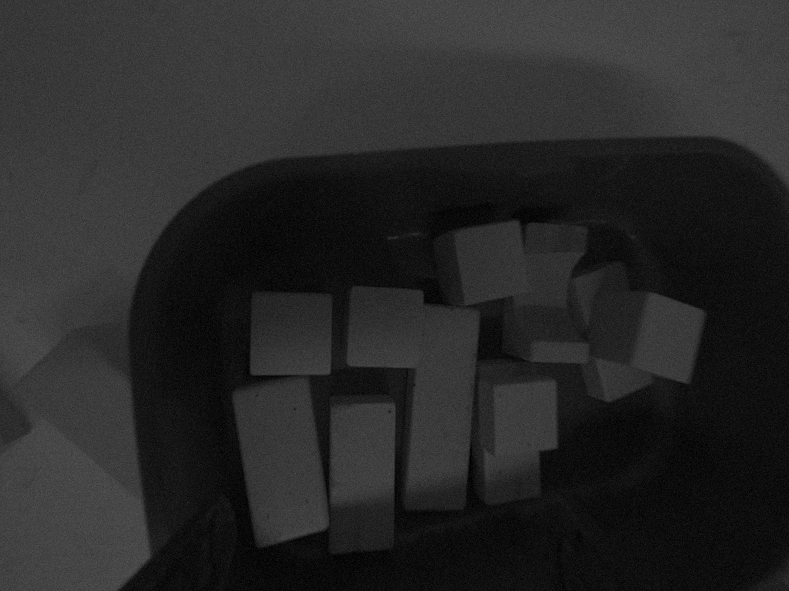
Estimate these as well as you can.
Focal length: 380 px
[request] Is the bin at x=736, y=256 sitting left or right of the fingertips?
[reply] right
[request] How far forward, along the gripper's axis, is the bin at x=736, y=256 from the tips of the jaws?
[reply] ~3.9 inches
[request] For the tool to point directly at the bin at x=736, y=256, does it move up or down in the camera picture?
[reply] up
